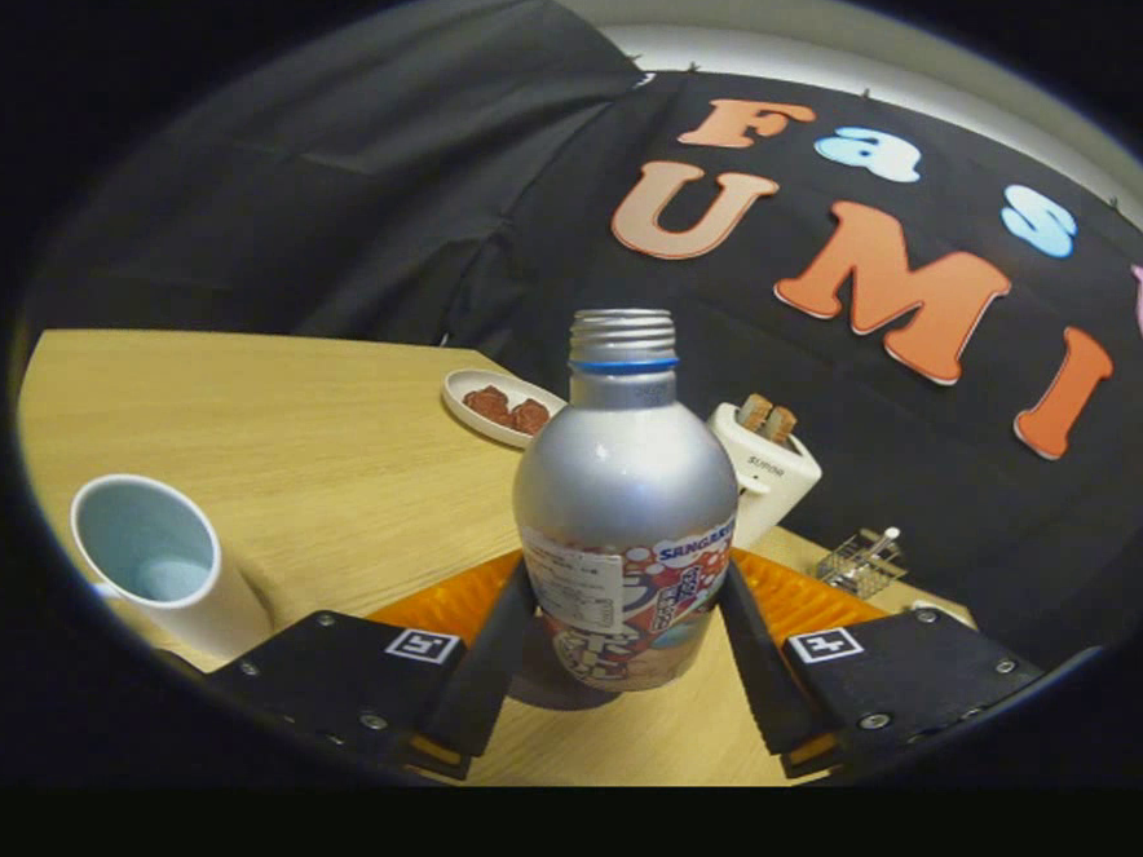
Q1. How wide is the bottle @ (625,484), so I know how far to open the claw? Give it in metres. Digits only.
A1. 0.060

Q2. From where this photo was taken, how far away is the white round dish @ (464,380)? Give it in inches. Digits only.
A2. 21.9

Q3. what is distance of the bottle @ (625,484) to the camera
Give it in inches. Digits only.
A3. 3.8

